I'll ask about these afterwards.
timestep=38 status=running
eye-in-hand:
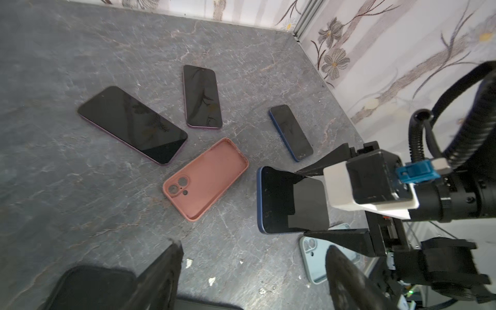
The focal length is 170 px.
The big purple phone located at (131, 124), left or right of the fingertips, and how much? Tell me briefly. Looks like 0.194 metres left.
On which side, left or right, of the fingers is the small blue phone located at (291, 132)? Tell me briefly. Right for the small blue phone located at (291, 132).
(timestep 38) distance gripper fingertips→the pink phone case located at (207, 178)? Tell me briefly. 0.225 metres away.
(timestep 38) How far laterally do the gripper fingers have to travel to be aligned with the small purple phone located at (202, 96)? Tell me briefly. Around 0.103 metres left.
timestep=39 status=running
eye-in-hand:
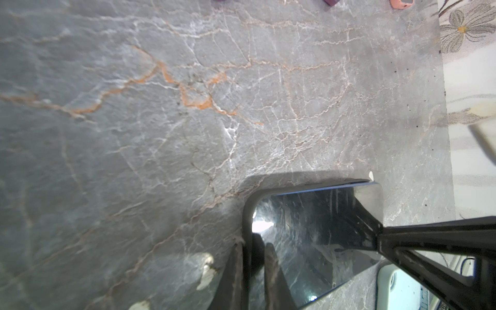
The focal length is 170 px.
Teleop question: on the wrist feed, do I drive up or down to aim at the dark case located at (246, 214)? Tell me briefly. Direction: up.
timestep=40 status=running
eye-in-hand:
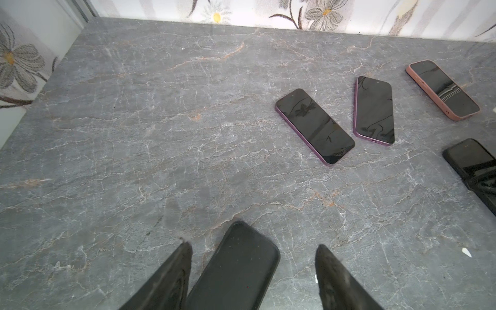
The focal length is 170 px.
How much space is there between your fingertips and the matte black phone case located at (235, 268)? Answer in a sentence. That's about 0.148 metres.
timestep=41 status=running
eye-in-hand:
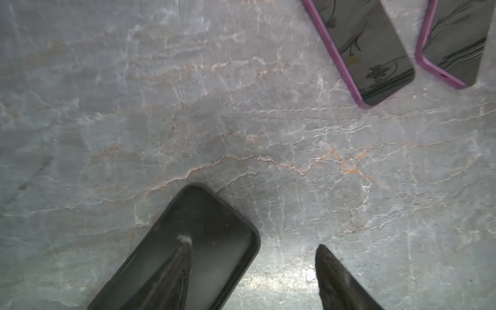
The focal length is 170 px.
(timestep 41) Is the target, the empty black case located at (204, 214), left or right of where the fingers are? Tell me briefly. Hmm, left.
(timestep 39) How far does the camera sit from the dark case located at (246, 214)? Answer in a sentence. The depth is 0.097 metres.
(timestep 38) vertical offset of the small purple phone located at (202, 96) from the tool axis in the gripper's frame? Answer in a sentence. Shift 0.025 metres up to line up.
